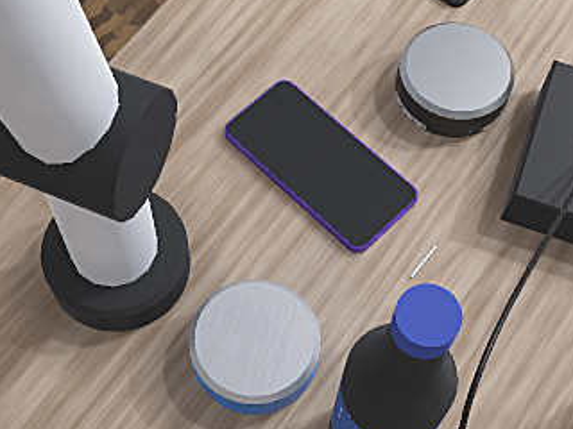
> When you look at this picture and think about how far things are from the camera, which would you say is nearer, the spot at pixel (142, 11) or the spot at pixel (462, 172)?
The spot at pixel (462, 172) is closer to the camera.
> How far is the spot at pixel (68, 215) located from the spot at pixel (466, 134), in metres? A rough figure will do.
Around 0.32 metres, point to point.
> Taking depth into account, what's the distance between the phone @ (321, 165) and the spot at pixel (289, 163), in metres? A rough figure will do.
About 0.02 metres apart.
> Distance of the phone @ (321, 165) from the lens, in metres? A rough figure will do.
Approximately 0.73 metres.
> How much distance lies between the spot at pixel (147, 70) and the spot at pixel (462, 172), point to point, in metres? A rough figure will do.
Roughly 0.25 metres.
